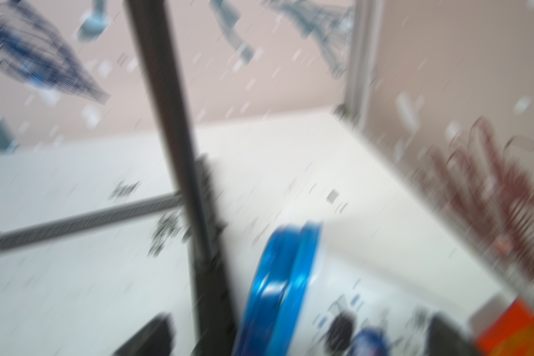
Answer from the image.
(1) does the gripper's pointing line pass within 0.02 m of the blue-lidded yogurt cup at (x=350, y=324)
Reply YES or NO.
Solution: NO
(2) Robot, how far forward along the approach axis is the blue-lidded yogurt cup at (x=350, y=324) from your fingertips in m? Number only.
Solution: 0.021
